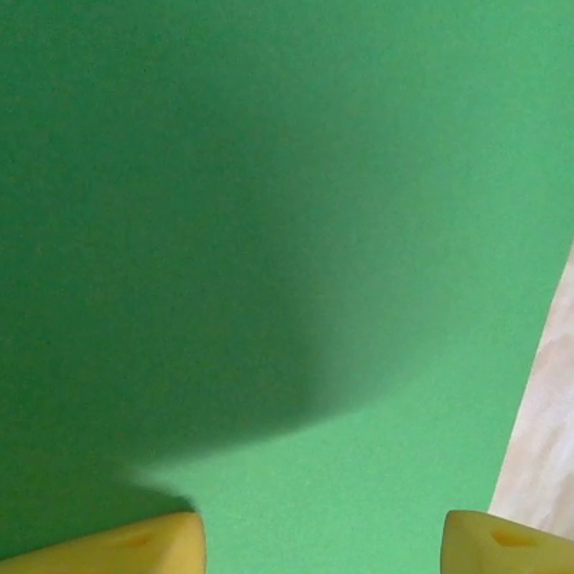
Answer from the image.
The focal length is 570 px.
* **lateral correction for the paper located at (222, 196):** left
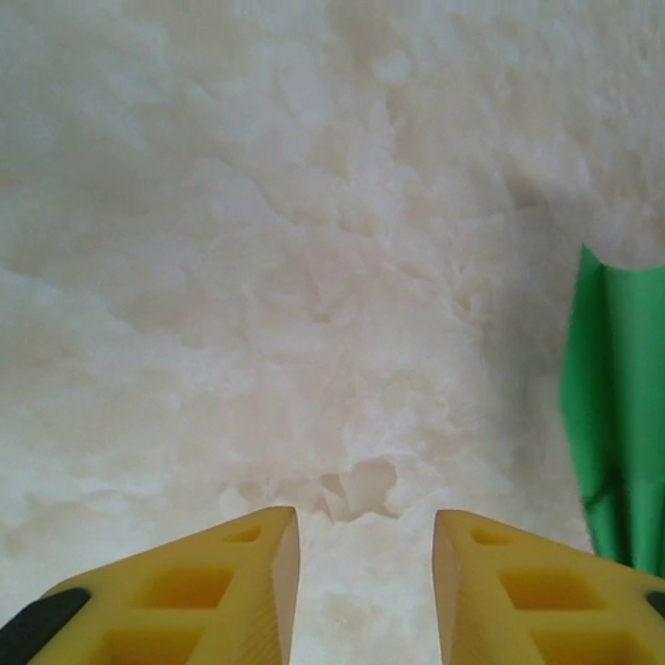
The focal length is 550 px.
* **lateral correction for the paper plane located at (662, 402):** right
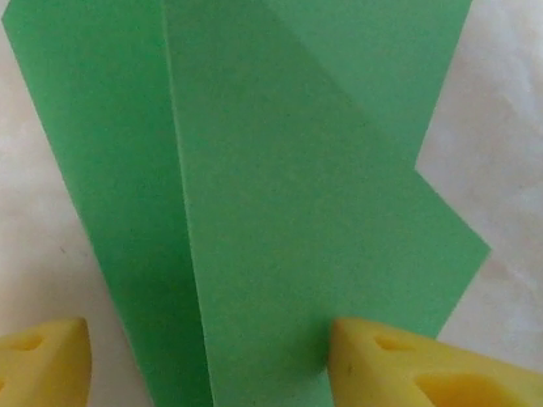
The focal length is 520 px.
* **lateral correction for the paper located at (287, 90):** right
